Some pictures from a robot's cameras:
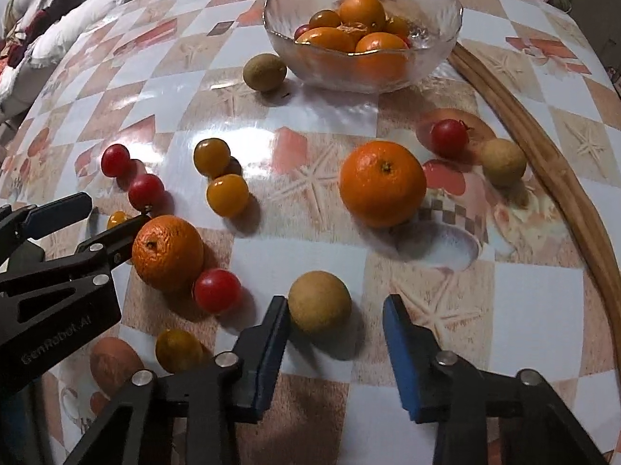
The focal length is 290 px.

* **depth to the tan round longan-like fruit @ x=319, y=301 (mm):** 110
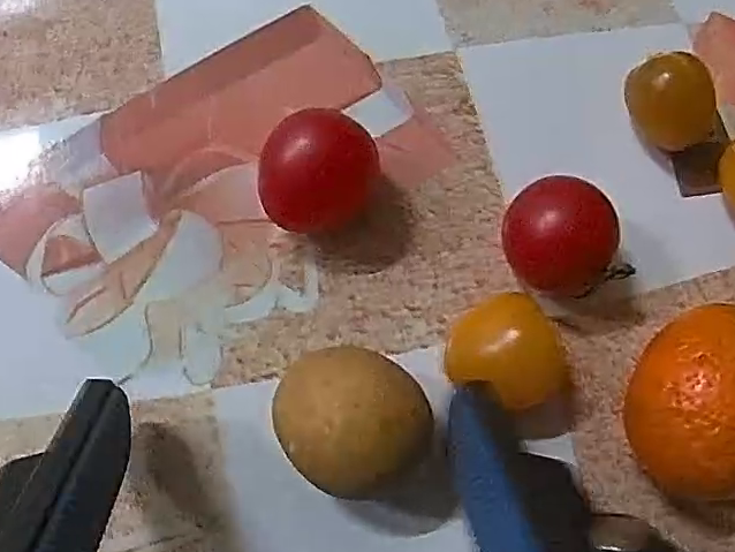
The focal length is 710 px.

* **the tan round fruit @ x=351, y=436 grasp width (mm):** 27
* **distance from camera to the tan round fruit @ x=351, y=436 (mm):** 107
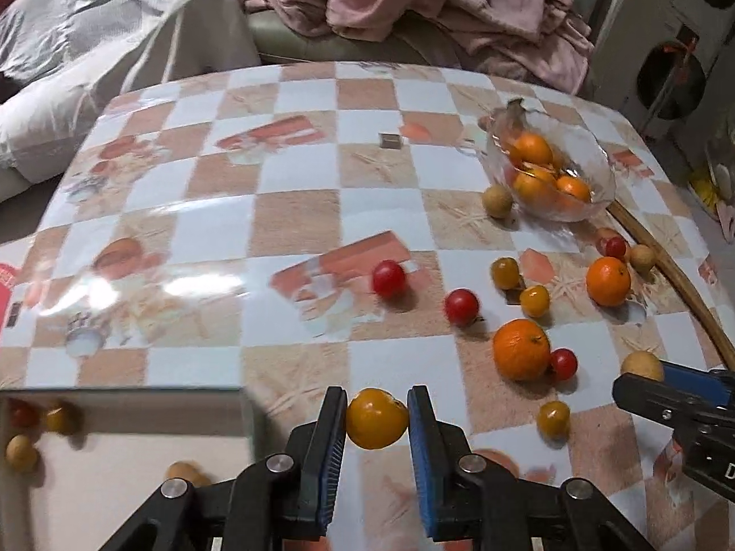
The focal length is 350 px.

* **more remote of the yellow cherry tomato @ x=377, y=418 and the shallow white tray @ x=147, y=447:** shallow white tray
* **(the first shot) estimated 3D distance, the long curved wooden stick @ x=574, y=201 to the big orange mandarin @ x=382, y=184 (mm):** 120
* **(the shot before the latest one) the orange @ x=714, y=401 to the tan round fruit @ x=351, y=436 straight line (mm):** 62
